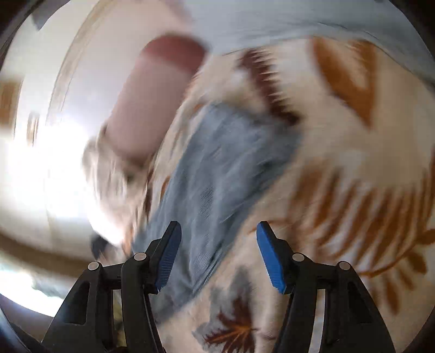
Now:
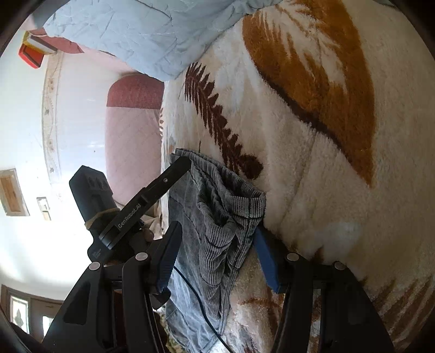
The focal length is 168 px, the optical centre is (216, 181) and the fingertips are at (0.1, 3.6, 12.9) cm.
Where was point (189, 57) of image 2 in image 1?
[254, 43]
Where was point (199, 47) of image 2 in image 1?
[269, 39]
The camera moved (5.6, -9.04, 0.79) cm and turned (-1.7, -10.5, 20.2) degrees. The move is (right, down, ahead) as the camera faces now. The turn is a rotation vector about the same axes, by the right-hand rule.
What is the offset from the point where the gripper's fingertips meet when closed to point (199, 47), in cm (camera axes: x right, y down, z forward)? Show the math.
In image 1: (269, 39)
Lens distortion: too large to triangulate
Depth ≈ 17.1 cm
Right of the camera ≈ -2.3 cm
Down from the camera ≈ -18.1 cm
From the fingertips = (right, down, depth) − fingertips = (-2.3, -18.1, 17.1) − (0.1, 3.6, 12.9) = (-2.4, -21.7, 4.2) cm
Between the fingers? no
